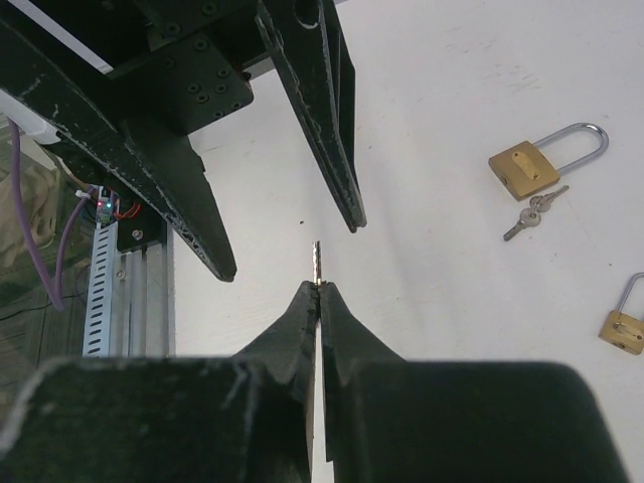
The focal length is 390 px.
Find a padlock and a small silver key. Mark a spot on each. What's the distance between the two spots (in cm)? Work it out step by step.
Padlock: pixel (521, 168), depth ≈ 40.3 cm
Small silver key: pixel (530, 216), depth ≈ 39.3 cm
Offset in the image plane ≈ 5.1 cm
Depth offset = 40.3 − 39.3 = 1.0 cm
Straight-line distance = √(offset in the image plane² + depth offset²) = √(5.1² + 1.0²) = 5.2 cm
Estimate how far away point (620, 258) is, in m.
0.359
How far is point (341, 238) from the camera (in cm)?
44.0
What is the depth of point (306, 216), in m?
0.464
